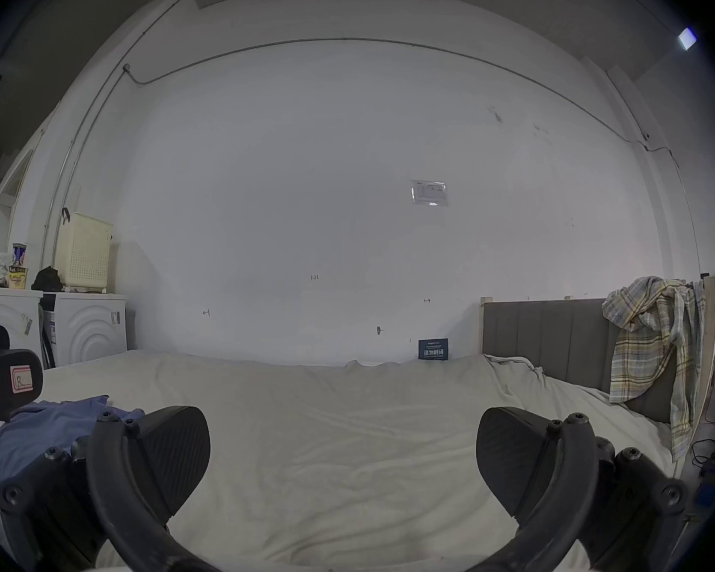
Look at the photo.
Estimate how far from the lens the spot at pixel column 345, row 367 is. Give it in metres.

1.092 metres

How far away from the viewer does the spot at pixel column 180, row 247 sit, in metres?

1.227 metres

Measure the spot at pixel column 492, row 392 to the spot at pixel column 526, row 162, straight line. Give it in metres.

1.721 metres

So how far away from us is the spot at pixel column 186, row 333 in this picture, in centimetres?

118.9 centimetres

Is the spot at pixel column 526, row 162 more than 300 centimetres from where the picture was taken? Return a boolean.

False

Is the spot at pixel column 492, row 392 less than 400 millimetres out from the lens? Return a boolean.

False

